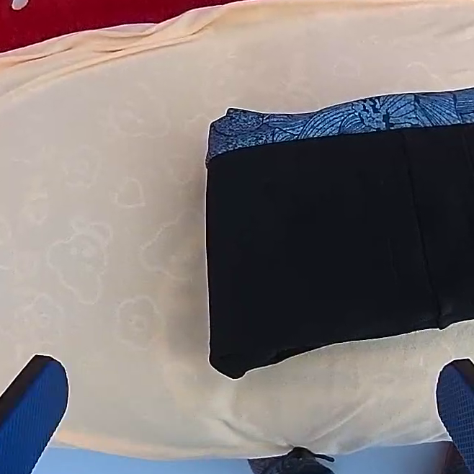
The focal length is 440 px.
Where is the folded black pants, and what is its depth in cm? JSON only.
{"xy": [375, 244], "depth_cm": 33.9}
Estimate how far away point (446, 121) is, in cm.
33.7
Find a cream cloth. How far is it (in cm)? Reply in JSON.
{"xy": [44, 215], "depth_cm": 44.5}
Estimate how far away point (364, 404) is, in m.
0.370
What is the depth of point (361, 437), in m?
0.389
